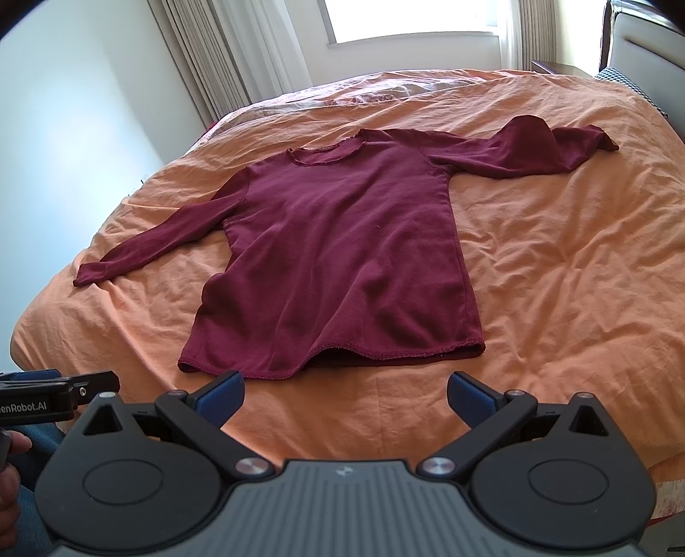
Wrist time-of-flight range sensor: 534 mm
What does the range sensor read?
534 mm
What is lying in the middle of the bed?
It is a maroon long-sleeved top.
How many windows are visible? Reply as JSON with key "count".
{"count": 1}
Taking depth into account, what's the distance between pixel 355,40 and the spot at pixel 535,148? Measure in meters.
roughly 2.402m
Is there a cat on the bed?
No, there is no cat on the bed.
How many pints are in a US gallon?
8 pints
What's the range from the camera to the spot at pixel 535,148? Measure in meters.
The spot at pixel 535,148 sits about 0.443m away.
